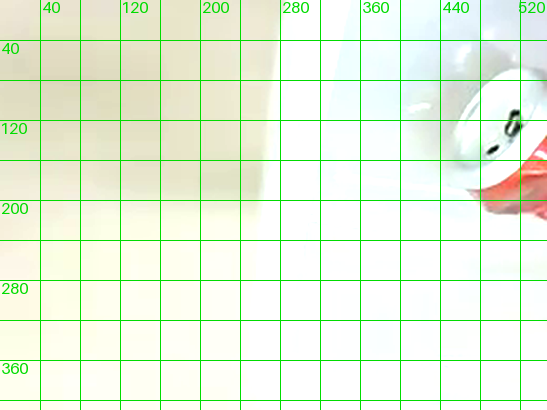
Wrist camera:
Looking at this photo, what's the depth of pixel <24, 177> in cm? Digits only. 35.6
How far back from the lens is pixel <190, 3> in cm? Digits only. 34.3
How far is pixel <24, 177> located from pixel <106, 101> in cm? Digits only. 5.4
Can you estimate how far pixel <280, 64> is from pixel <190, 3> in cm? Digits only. 5.2
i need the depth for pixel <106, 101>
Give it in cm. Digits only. 35.1
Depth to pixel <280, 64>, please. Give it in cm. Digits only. 36.3
